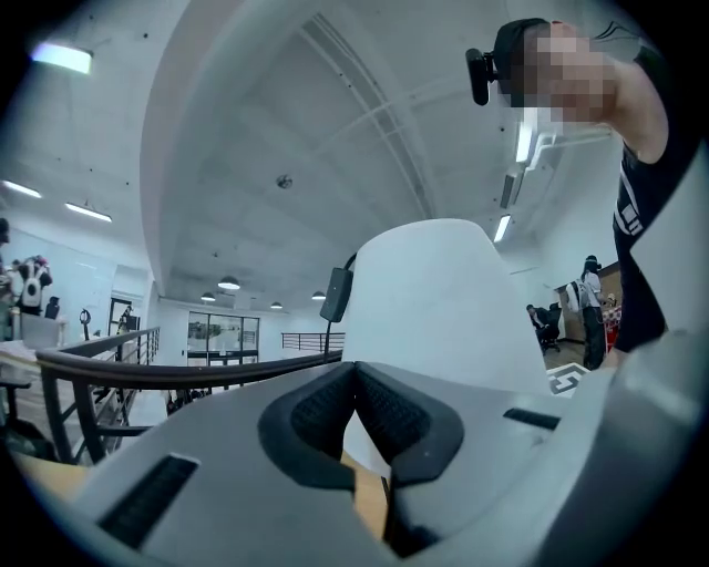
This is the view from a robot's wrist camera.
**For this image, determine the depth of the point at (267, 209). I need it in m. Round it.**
3.3 m

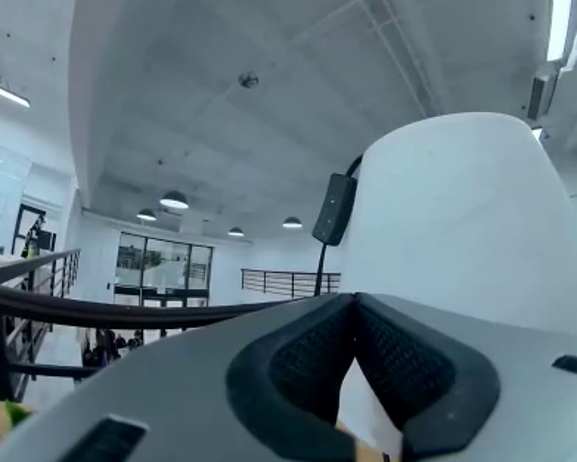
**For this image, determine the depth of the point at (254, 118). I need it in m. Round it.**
3.8 m

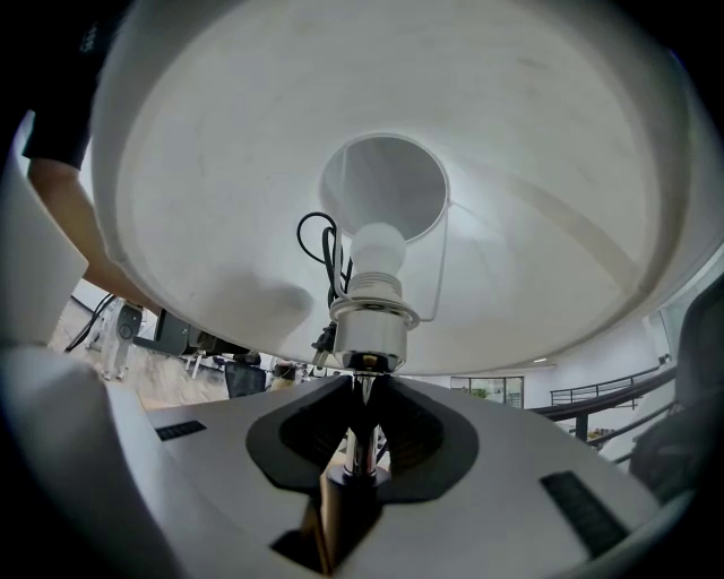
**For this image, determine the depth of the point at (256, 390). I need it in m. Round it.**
1.4 m

